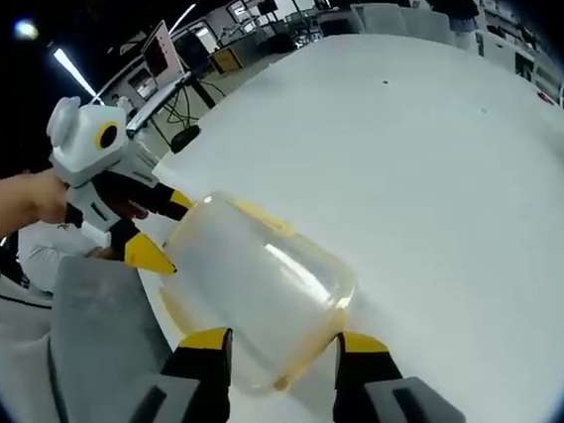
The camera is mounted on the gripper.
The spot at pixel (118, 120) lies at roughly 5.4 inches from the camera.
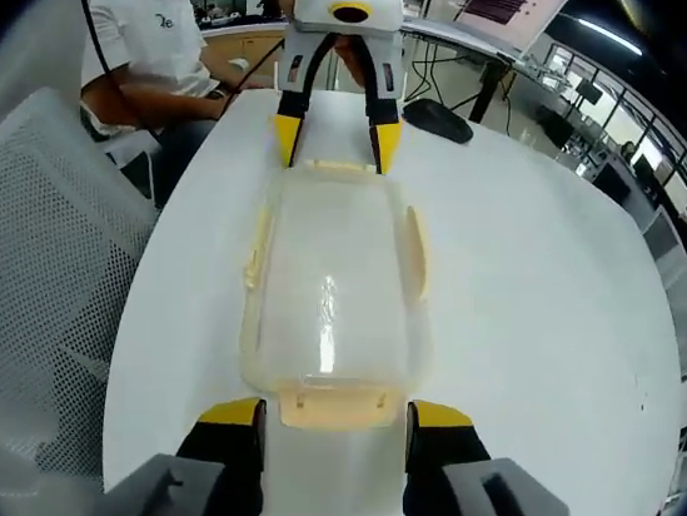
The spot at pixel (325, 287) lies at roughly 6.6 inches from the camera.
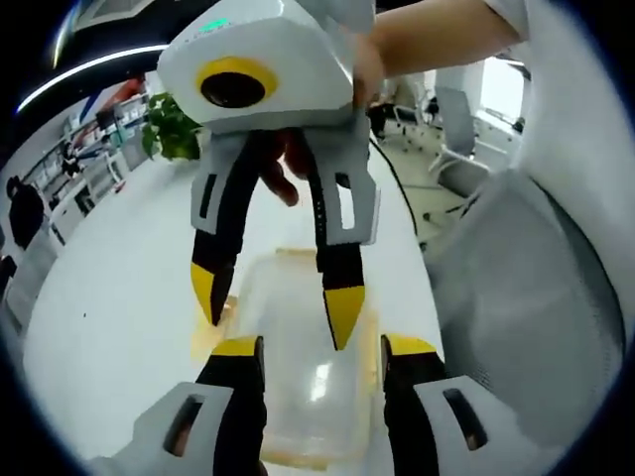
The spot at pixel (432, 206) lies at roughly 59.6 inches from the camera.
